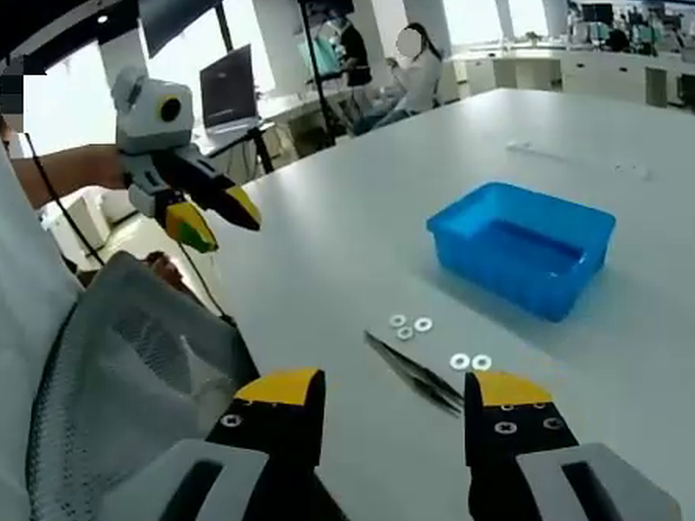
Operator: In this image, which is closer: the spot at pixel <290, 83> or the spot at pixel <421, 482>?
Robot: The spot at pixel <421, 482>
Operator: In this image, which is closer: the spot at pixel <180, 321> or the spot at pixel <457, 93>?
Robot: The spot at pixel <180, 321>
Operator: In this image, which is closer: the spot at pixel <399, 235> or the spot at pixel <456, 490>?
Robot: The spot at pixel <456, 490>
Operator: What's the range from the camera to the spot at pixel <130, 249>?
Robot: 2862 mm
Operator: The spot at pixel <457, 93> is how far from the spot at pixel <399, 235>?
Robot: 4426 mm
